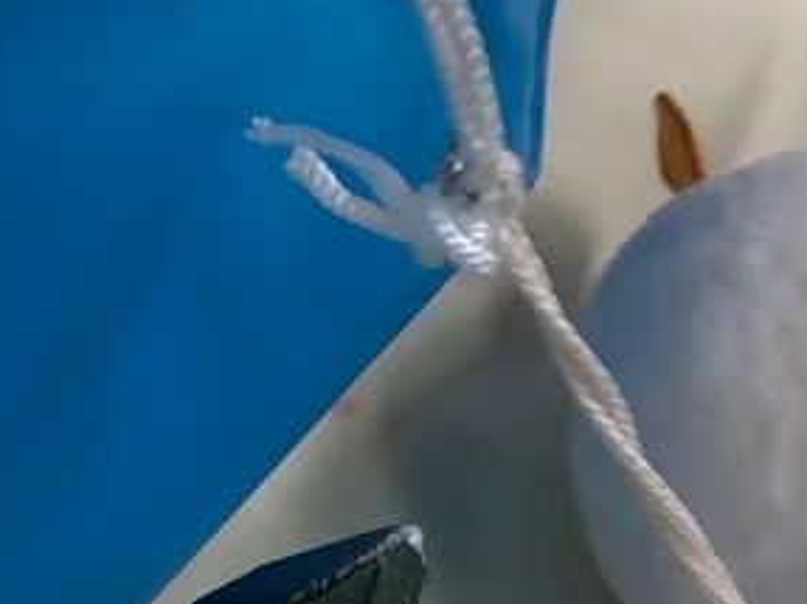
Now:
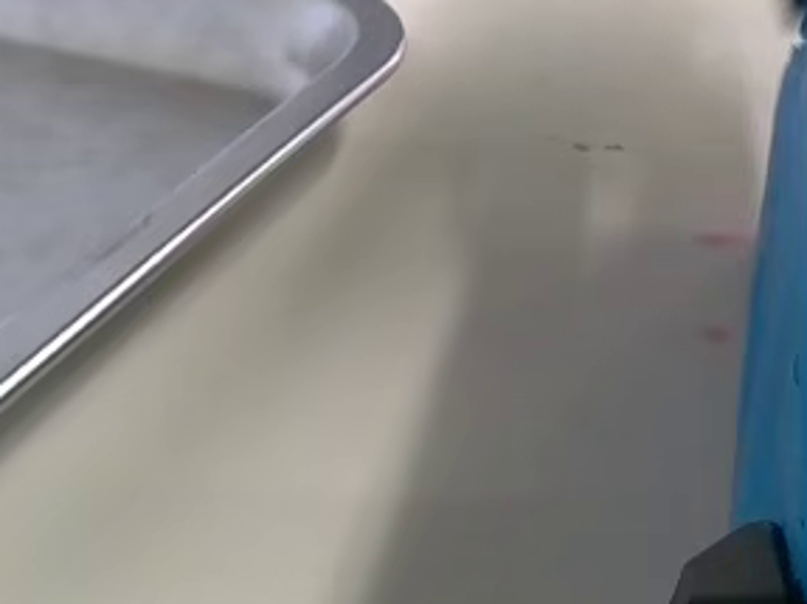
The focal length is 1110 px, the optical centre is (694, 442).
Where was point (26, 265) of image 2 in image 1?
out of view
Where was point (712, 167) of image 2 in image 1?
hidden
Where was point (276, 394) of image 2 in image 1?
out of view
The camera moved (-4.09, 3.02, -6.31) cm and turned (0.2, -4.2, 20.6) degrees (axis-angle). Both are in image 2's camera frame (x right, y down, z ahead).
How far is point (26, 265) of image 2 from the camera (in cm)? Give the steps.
Same point in image 1: out of view, so can't triangulate
Estimated depth ~ 22.6 cm
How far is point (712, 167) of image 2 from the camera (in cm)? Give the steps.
Same point in image 1: hidden, so can't triangulate
Estimated depth ~ 27.0 cm
